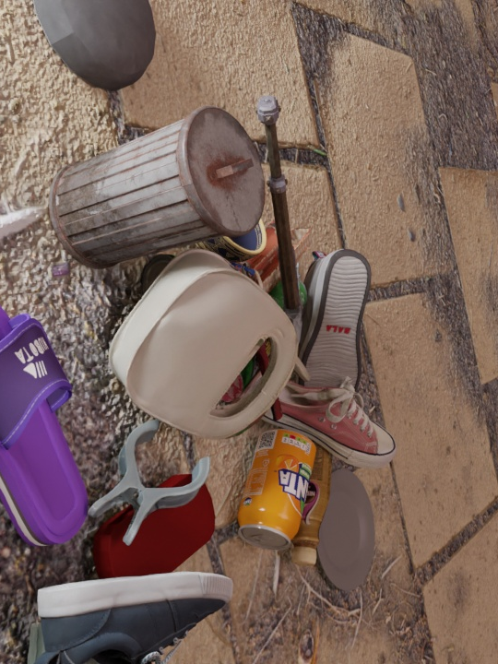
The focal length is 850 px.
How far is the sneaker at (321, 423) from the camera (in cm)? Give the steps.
Opposite edges: (280, 392), (395, 451)
Physical size across the view ≈ 17.6 cm
Apparent size = √((395 − 280)² + (451 − 392)²) = 129 px
Distance from the camera = focal length × physical size ÷ apparent size = 850 × 17.6 ÷ 129 = 116.0 cm
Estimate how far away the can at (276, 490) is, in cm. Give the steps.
Opposite edges: (291, 430), (261, 547)
Physical size across the view ≈ 15.6 cm
Apparent size = √((291 − 261)² + (547 − 430)²) = 121 px
Distance from the camera = focal length × physical size ÷ apparent size = 850 × 15.6 ÷ 121 = 109.6 cm
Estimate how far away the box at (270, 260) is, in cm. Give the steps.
Opposite edges: (309, 228), (264, 289)
Physical size across the view ≈ 10.5 cm
Apparent size = √((309 − 264)² + (289 − 228)²) = 76 px
Distance from the camera = focal length × physical size ÷ apparent size = 850 × 10.5 ÷ 76 = 117.4 cm
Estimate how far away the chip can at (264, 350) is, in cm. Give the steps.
Opposite edges: (281, 283), (225, 404)
Physical size across the view ≈ 17.5 cm
Apparent size = √((281 − 225)² + (404 − 283)²) = 133 px
Distance from the camera = focal length × physical size ÷ apparent size = 850 × 17.5 ÷ 133 = 111.8 cm
